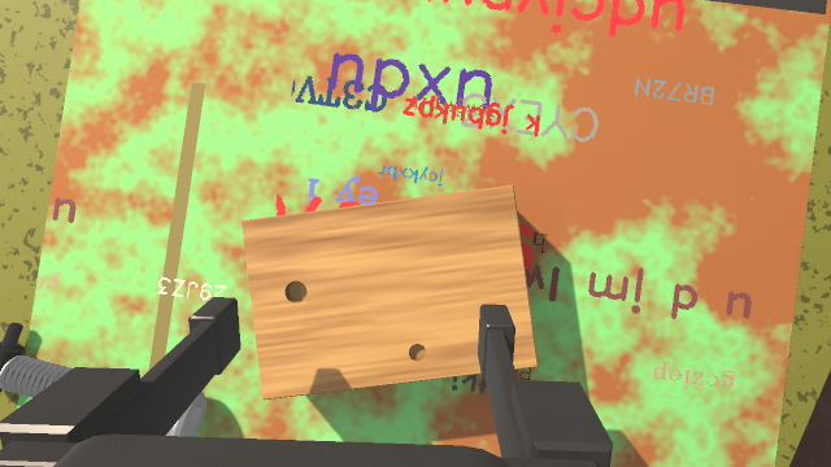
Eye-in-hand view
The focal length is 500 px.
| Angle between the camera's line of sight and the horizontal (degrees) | 88 |
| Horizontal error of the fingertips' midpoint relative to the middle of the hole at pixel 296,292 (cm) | 3 |
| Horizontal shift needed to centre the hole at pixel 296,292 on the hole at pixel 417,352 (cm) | 5 |
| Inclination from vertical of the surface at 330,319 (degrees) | 90 |
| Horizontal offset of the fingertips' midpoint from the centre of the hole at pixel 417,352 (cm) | 2 |
